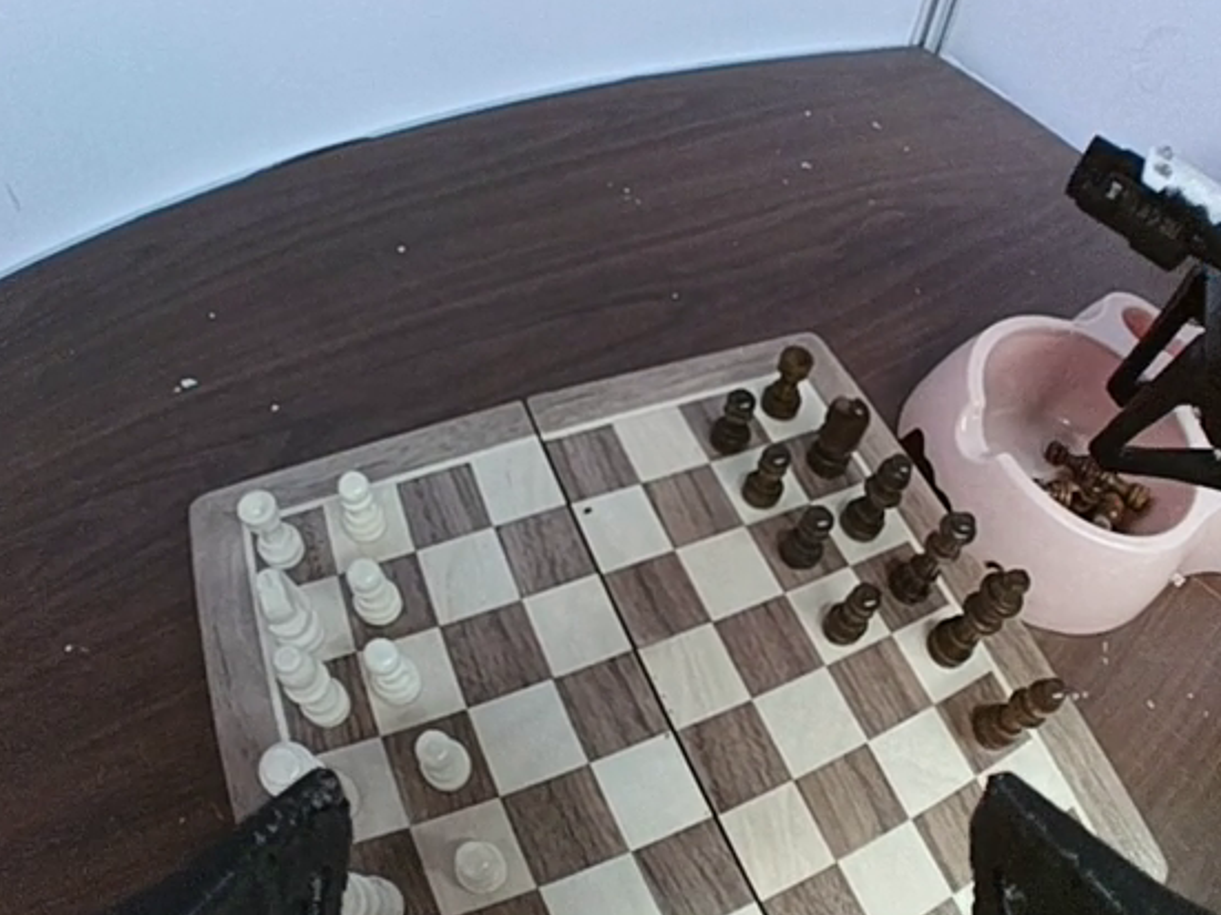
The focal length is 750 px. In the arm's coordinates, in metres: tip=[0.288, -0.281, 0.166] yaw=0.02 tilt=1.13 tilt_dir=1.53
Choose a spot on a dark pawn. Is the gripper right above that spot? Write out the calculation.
Dark pawn: at (761, 488)
Spot straight below the gripper: (613, 896)
Offset right in the image ≈ 0.050 m
Offset up in the image ≈ 0.144 m
Image right, in the arm's axes = (cos(yaw), sin(yaw)) = (cos(0.02), sin(0.02)) = (1.000, 0.020)
Image up, in the arm's axes = (-sin(yaw), cos(yaw)) = (-0.020, 1.000)
Move = offset right × image right + offset up × image up = 0.050 × (1.000, 0.020) + 0.144 × (-0.020, 1.000) = (0.047, 0.145) m
New position = tip + move = (0.288, -0.281) + (0.047, 0.145) = (0.335, -0.136) m
Length of the move = √(0.047² + 0.145²) = 0.152 m
Lined up (within 0.02 m)? 0.152 ≥ 0.02, so no
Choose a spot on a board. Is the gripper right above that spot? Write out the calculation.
Board: at (708, 776)
Spot straight below the gripper: (613, 896)
Offset right in the image ≈ 0.029 m
Offset up in the image ≈ 0.038 m
Image right, in the arm's axes = (cos(yaw), sin(yaw)) = (cos(0.02), sin(0.02)) = (1.000, 0.020)
Image up, in the arm's axes = (-sin(yaw), cos(yaw)) = (-0.020, 1.000)
Move = offset right × image right + offset up × image up = 0.029 × (1.000, 0.020) + 0.038 × (-0.020, 1.000) = (0.028, 0.039) m
New position = tip + move = (0.288, -0.281) + (0.028, 0.039) = (0.316, -0.242) m
Length of the move = √(0.028² + 0.039²) = 0.048 m
Lined up (within 0.02 m)? 0.048 ≥ 0.02, so no
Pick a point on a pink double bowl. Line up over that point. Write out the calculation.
Pink double bowl: at (1022, 384)
Spot straight below the gripper: (613, 896)
Offset right in the image ≈ 0.203 m
Offset up in the image ≈ 0.230 m
Image right, in the arm's axes = (cos(yaw), sin(yaw)) = (cos(0.02), sin(0.02)) = (1.000, 0.020)
Image up, in the arm's axes = (-sin(yaw), cos(yaw)) = (-0.020, 1.000)
Move = offset right × image right + offset up × image up = 0.203 × (1.000, 0.020) + 0.230 × (-0.020, 1.000) = (0.198, 0.234) m
New position = tip + move = (0.288, -0.281) + (0.198, 0.234) = (0.486, -0.047) m
Length of the move = √(0.198² + 0.234²) = 0.307 m
Lined up before the move (within 0.02 m)? 0.307 ≥ 0.02, so no
